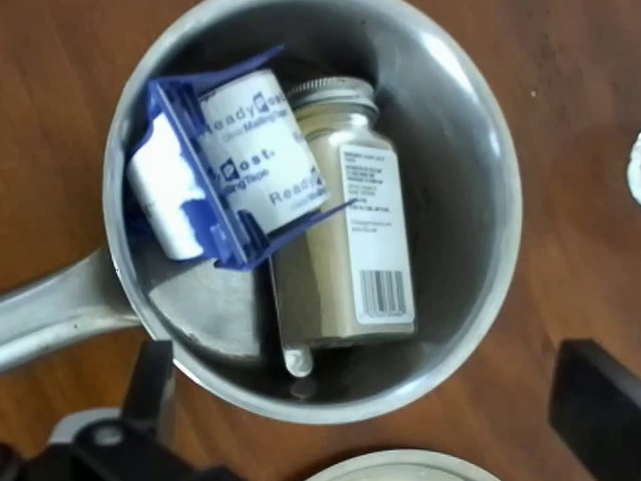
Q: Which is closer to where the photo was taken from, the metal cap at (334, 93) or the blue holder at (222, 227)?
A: The blue holder
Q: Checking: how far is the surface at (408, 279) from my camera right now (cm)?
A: Approx. 28.5 centimeters
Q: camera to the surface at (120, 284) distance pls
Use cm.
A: Approx. 21.8 centimeters
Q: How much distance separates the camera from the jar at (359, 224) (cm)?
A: Approx. 27.4 centimeters
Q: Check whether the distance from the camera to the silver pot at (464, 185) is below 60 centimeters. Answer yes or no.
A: Yes
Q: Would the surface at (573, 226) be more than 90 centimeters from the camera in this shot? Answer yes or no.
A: No
